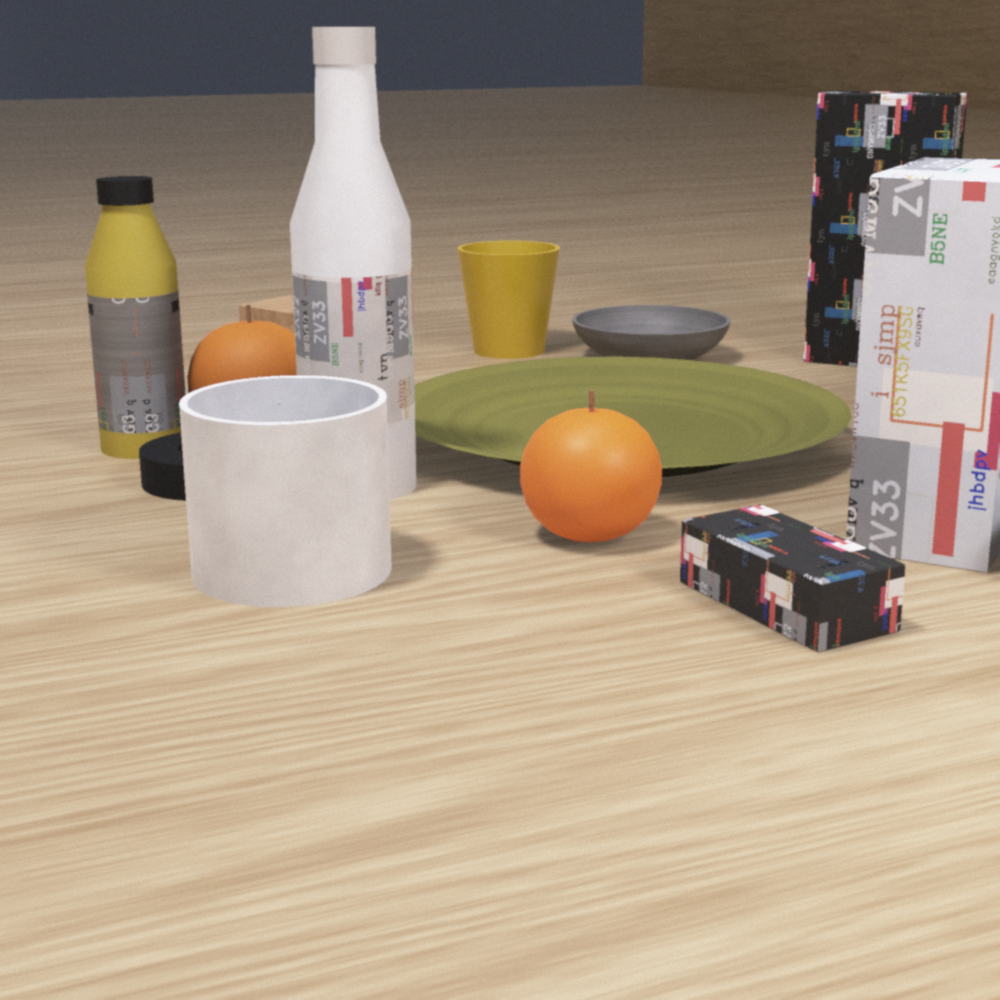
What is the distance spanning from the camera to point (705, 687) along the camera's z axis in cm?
55.8

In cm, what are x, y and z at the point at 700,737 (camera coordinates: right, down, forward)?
(6.8, 8.1, 51.9)

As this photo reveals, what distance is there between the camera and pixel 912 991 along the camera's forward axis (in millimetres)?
383

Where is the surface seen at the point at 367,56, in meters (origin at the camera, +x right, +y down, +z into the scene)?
(-0.063, -0.212, 0.728)

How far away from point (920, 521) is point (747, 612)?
4.30 inches

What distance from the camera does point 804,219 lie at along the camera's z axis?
1861mm

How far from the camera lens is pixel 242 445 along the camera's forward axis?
0.617 metres

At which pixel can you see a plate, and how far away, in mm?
(640, 390), 969 mm

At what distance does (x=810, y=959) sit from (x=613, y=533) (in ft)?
1.050

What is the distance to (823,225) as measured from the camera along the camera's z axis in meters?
1.053

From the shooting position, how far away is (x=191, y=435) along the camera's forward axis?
2.077ft

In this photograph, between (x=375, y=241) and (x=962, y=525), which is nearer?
(x=962, y=525)

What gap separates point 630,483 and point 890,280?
143 millimetres

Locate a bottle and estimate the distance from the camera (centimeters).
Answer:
(355, 247), 73.5 centimeters

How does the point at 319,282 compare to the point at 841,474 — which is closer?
the point at 319,282

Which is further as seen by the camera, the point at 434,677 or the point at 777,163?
the point at 777,163

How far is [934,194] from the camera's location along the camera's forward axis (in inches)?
25.09

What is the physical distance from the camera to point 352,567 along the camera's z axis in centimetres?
64.4

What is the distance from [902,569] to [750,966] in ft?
0.799
